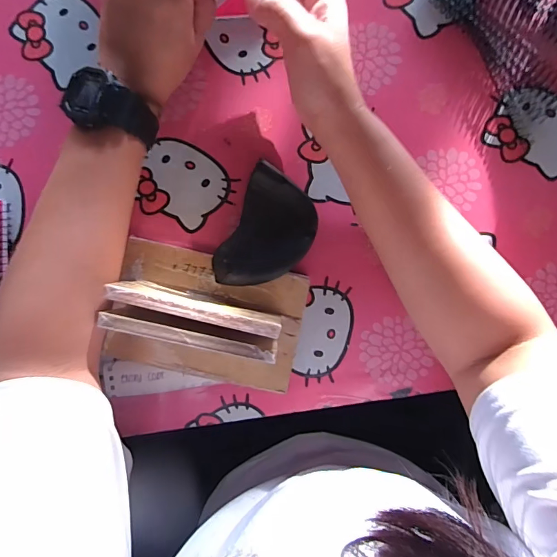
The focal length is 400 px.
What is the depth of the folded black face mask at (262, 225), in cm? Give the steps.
Edges: (277, 169), (223, 284)
Real size ~ 10.8 cm
Size in pixels = sqrt((277 - 223)**2 + (284 - 169)**2) = 127 px
Depth = focal length * real size / size in pixels = 400 * 10.8 / 127 = 34.0 cm
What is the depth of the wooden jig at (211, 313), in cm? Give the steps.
Edges: (105, 296), (298, 337)
Real size ~ 15.6 cm
Size in pixels = sqrt((298 - 105)**2 + (337 - 296)**2) = 197 px
Depth = focal length * real size / size in pixels = 400 * 15.6 / 197 = 31.7 cm
